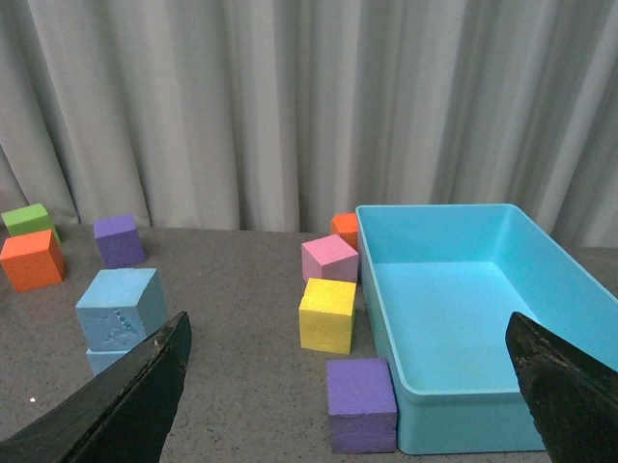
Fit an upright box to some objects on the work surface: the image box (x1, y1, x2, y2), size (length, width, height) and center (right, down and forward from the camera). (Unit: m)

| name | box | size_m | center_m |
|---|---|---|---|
| yellow cube | [299, 278, 356, 354] | [0.059, 0.053, 0.063] | [0.024, 0.104, 0.460] |

